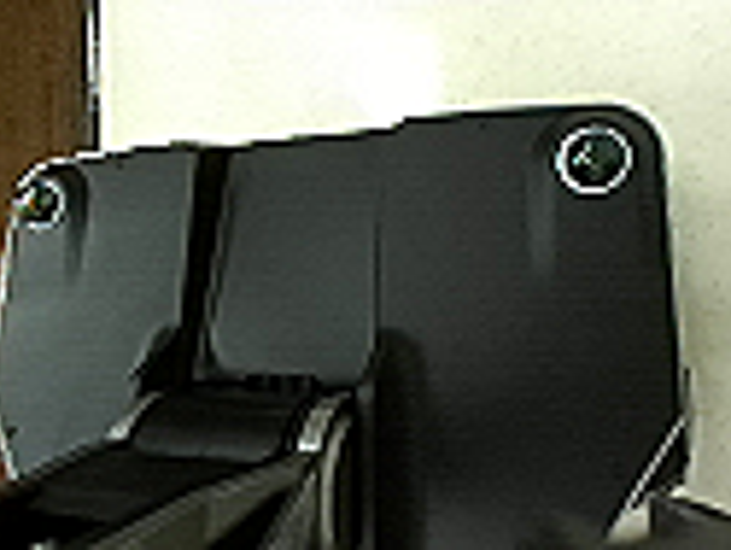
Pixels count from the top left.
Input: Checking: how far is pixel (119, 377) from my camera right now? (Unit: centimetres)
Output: Roughly 50.9 cm
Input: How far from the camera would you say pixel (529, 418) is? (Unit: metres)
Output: Roughly 0.377 m
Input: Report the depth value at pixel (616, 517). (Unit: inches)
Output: Roughly 14.0 in
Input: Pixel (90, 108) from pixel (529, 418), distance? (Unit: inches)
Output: Roughly 34.9 in
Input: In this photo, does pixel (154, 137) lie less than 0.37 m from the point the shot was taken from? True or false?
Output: False
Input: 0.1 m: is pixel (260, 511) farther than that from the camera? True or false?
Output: True
